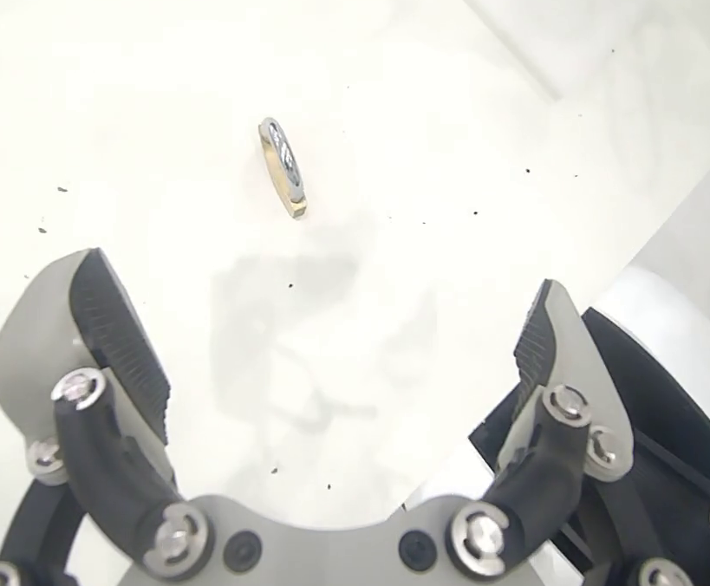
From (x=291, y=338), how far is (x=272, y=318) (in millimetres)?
15

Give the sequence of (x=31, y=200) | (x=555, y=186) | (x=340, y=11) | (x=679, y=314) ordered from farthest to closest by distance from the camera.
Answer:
(x=679, y=314) > (x=555, y=186) > (x=340, y=11) > (x=31, y=200)

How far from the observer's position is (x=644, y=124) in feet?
0.868

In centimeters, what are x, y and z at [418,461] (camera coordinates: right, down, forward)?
(3.8, 10.0, 25.4)

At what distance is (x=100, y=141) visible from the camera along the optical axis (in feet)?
0.665

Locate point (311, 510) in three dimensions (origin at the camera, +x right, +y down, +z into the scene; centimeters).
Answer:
(-2.5, 12.4, 24.2)

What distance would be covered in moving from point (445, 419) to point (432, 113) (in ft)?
0.597

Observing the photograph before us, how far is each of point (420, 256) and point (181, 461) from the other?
0.573 feet

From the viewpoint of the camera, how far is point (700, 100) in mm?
272

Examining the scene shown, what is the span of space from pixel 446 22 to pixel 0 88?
24.6cm

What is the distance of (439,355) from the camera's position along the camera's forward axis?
0.250 m

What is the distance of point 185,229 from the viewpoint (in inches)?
8.46

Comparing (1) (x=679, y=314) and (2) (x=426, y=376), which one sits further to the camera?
(1) (x=679, y=314)

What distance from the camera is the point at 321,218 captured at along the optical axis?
0.229m

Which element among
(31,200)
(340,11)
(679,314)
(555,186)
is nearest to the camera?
(31,200)

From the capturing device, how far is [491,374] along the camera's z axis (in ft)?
0.845

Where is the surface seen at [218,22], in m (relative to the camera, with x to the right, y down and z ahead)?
(-0.074, -0.146, 0.209)

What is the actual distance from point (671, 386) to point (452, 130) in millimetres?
640

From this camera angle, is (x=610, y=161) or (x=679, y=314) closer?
(x=610, y=161)

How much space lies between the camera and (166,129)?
20.9cm

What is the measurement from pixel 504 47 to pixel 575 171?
0.088m

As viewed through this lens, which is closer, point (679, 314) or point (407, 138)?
point (407, 138)

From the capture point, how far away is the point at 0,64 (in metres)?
0.189
